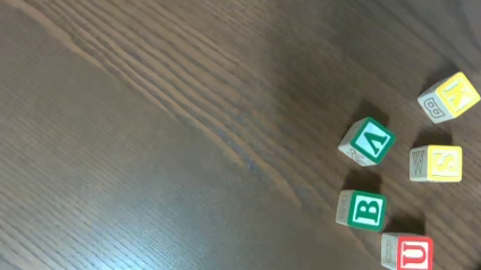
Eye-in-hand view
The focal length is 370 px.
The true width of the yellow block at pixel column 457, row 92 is 3 centimeters.
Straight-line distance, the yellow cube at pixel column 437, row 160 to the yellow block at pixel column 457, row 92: 6 centimeters.
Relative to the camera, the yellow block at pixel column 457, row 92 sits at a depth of 31 centimeters.
